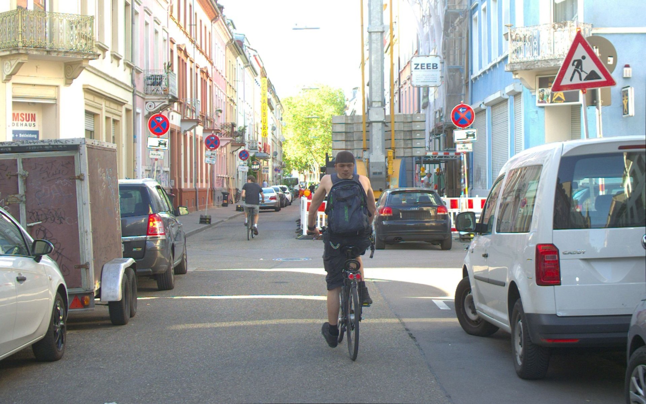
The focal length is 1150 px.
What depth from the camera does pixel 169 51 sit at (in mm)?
46500

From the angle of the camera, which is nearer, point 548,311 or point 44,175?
point 548,311

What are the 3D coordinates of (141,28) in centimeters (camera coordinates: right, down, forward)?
(-615, -578, 3953)

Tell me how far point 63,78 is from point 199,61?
28.3m

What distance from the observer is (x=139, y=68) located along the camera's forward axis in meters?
39.1

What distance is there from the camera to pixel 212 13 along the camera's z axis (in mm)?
63984

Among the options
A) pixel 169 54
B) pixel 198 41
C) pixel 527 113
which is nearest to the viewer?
pixel 527 113

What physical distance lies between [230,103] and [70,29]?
4655 centimetres

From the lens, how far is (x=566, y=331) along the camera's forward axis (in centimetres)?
820

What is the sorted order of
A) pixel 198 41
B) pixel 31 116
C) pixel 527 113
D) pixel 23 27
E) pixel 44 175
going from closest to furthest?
pixel 44 175
pixel 23 27
pixel 31 116
pixel 527 113
pixel 198 41

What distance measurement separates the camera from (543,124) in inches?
1172

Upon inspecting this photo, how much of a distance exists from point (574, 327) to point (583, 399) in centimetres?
53

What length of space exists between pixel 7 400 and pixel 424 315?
5.94m

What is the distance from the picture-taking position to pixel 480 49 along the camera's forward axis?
135 feet

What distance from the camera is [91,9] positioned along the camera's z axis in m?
31.6

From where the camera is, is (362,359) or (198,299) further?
(198,299)

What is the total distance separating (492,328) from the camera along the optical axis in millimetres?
11426

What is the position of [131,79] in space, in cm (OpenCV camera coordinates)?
(-616, -383, 3752)

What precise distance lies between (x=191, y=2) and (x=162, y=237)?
3955 cm

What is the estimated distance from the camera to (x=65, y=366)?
31.9 ft

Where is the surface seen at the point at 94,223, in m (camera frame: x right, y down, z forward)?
(-2.29, 0.26, 11.64)

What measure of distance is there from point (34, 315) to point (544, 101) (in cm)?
2259

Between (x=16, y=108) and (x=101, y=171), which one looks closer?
(x=101, y=171)
